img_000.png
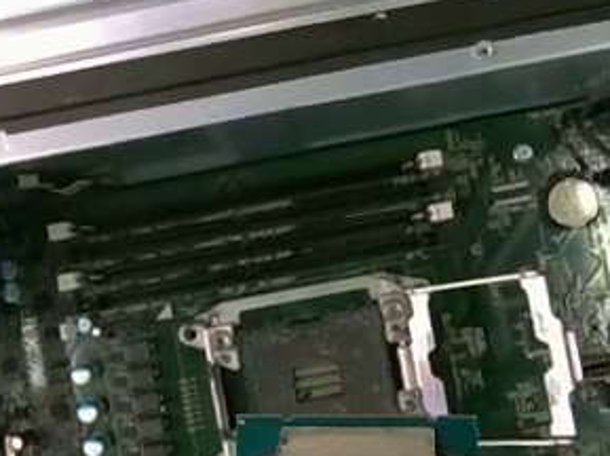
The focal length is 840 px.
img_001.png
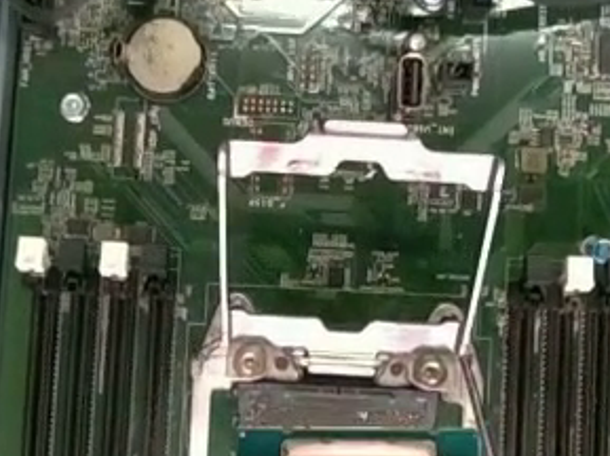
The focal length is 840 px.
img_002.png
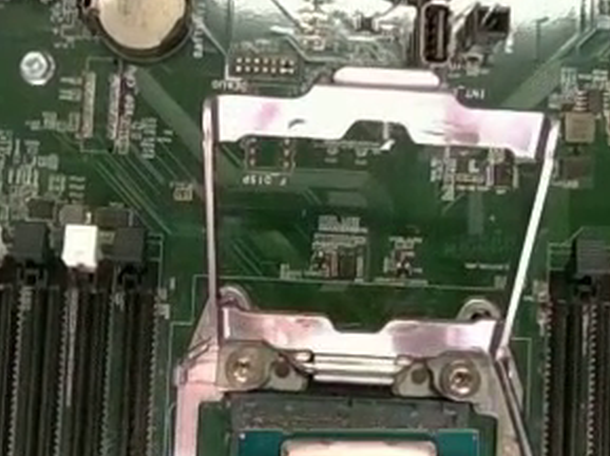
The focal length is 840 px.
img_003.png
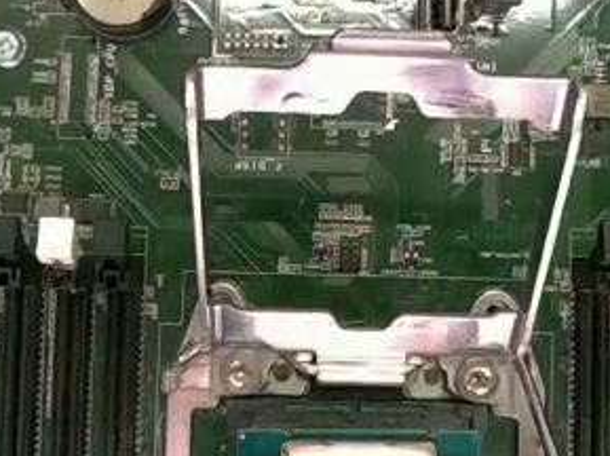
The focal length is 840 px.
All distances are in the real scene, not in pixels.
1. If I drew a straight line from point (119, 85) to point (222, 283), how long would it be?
46 millimeters
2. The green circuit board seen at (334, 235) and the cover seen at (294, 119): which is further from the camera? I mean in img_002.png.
the green circuit board
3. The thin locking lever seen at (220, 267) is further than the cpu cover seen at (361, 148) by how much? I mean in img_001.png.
41 millimeters
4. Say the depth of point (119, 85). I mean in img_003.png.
173 millimeters
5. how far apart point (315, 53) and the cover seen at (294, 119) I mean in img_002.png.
50 millimeters
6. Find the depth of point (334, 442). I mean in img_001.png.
156 millimeters
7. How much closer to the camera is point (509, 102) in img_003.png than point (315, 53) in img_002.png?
62 millimeters
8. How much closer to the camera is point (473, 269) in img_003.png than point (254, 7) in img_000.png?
193 millimeters
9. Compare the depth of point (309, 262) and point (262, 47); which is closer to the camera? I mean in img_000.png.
point (262, 47)
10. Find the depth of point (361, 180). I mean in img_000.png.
338 millimeters
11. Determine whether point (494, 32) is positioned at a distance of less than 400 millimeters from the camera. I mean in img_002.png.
yep
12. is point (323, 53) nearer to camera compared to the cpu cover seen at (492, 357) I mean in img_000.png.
yep
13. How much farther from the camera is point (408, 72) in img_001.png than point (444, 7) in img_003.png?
51 millimeters
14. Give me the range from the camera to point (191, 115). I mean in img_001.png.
224 millimeters
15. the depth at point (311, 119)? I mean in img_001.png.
224 millimeters
